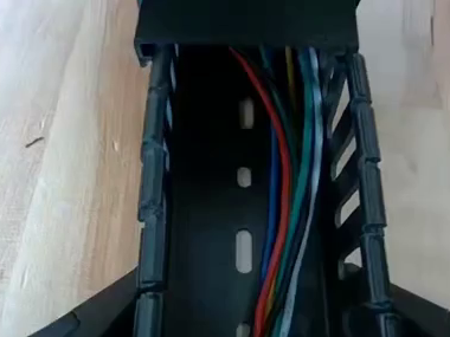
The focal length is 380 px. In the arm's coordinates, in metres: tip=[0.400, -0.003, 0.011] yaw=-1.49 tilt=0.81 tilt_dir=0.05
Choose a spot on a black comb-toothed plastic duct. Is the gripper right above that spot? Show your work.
Black comb-toothed plastic duct: pixel (244, 252)
Going straight down, the gripper lands at: (248, 279)
Offset right in the picture ≈ -0.001 m
Offset up in the picture ≈ 0.007 m
Picture right, in the arm's axes = (cos(yaw), sin(yaw)) = (cos(-1.49), sin(-1.49)) = (0.081, -0.997)
Picture up, in the arm's axes = (-sin(yaw), cos(yaw)) = (0.997, 0.081)
Move = offset right * picture right + offset up * picture up = -0.001 * (0.081, -0.997) + 0.007 * (0.997, 0.081) = (0.007, 0.002) m
Target = tip + move = (0.400, -0.003) + (0.007, 0.002) = (0.407, -0.001) m
Distance to move = sqrt(0.007^2 + 0.002^2) = 0.007 m
Lined up (within 0.02 m)? 0.007 < 0.02, so yes
